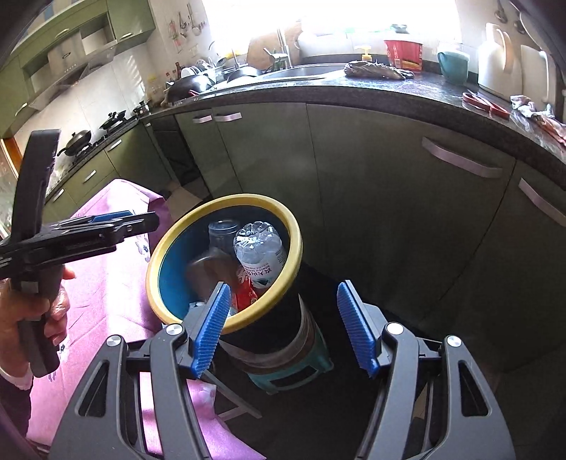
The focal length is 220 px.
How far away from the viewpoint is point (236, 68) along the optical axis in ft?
3.048

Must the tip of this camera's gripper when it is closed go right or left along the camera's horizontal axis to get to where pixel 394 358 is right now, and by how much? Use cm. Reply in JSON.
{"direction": "right", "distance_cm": 3.8}

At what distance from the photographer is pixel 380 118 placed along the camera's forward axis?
30.1 cm

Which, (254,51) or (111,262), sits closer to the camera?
(111,262)

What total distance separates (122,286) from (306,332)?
0.382 meters

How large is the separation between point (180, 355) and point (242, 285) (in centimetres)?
29.0

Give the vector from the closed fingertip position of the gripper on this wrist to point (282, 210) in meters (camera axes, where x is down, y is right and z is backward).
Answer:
(-0.069, 0.001, -0.177)

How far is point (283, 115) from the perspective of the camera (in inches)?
17.72

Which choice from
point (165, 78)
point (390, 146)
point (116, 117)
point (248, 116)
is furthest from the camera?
point (165, 78)

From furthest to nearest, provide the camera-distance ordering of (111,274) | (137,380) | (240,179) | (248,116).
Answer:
(240,179) → (248,116) → (111,274) → (137,380)

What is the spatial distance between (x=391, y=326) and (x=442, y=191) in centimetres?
34.7

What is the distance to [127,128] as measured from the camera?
1309mm

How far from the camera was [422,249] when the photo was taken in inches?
16.42

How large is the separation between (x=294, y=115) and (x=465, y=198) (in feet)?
1.253

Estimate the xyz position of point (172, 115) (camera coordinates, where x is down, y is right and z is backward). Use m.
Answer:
(-0.583, -0.539, -0.867)

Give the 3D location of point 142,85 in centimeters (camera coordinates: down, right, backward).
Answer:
(-154.2, -144.1, -152.3)

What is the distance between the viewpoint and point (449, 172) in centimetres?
27.0

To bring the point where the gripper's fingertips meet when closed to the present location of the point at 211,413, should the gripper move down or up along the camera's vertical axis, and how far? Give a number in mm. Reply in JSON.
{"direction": "down", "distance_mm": 193}

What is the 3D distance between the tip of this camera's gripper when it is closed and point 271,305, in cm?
9.4

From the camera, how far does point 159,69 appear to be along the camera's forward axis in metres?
1.466

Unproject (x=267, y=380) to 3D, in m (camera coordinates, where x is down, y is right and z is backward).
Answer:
(0.404, -0.038, -0.503)

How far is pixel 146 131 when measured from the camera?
56.99 inches

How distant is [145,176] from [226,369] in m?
1.691

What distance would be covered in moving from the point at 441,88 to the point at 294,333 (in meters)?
0.584

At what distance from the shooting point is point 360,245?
57.9 centimetres

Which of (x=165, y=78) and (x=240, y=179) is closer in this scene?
(x=240, y=179)

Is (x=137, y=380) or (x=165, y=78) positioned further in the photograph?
(x=165, y=78)
